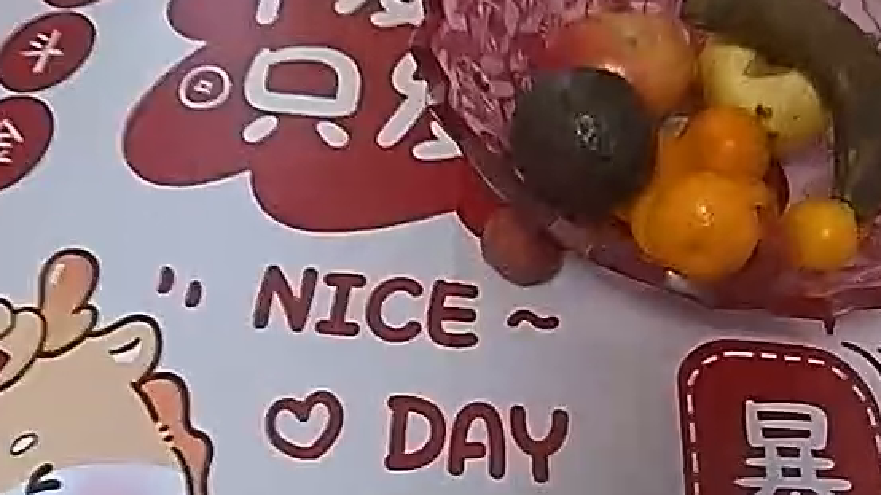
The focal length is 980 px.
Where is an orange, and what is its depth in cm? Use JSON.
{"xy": [698, 223], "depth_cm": 34.7}
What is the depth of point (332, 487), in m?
0.355
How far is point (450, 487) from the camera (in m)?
0.363
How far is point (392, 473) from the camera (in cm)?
36.2
